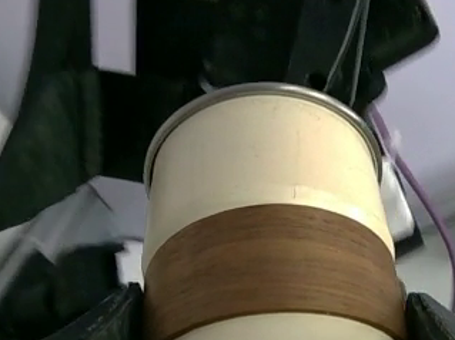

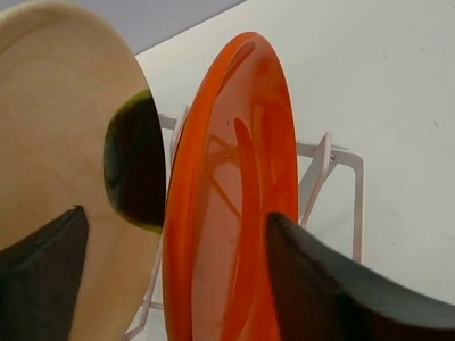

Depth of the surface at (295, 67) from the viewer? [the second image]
around 59.1 cm
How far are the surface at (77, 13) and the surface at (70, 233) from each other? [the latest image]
around 9.3 cm
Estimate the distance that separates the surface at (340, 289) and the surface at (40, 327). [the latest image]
around 7.0 cm
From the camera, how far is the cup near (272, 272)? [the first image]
around 11.7 cm
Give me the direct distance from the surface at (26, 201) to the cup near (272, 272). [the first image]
around 13.1 cm
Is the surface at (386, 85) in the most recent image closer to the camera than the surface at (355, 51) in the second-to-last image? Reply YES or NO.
NO
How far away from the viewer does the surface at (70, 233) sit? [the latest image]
around 12.8 cm
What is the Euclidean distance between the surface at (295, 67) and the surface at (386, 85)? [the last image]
around 11.8 cm
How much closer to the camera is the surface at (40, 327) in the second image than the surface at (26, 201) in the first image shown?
11.4 cm
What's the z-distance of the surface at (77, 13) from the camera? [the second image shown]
around 17.1 cm
